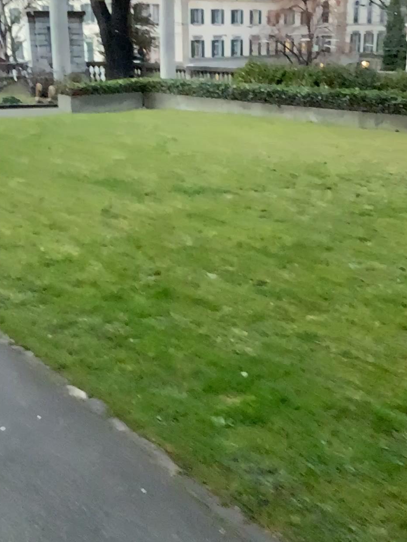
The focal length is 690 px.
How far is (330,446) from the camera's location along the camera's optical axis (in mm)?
2687

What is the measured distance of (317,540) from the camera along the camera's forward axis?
86.3 inches

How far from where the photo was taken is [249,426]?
9.36 ft

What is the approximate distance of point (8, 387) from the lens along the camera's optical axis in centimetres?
323

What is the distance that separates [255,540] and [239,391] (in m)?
0.97

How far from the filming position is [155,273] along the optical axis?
469 cm

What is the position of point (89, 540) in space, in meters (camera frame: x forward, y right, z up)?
(2.21, -0.36, -0.86)

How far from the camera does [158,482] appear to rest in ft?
8.30

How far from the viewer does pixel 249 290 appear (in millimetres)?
4333

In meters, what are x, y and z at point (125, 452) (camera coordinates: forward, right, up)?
(2.71, -0.30, -0.71)

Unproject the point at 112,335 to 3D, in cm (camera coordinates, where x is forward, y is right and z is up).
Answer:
(375, -49, -35)

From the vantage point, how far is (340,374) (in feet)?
10.6

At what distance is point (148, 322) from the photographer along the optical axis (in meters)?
3.90
